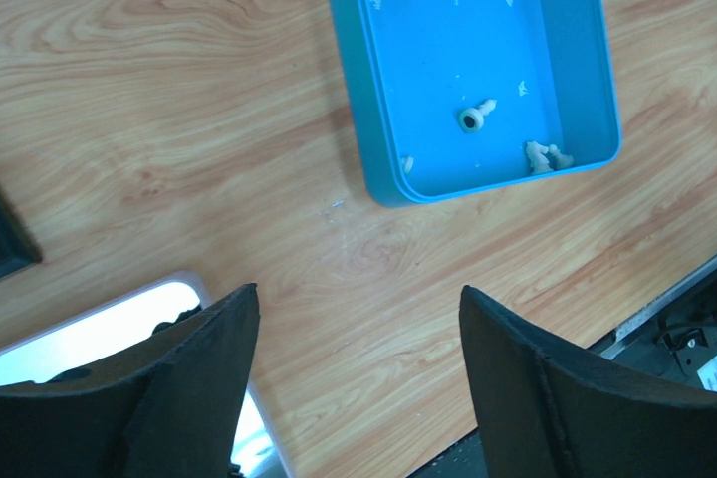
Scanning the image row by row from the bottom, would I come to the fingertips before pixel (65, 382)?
No.
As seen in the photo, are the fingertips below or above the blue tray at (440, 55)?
In the photo, the fingertips are below the blue tray at (440, 55).
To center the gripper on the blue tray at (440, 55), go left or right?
The answer is right.
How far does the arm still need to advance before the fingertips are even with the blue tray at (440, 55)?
24.0 centimetres ahead.
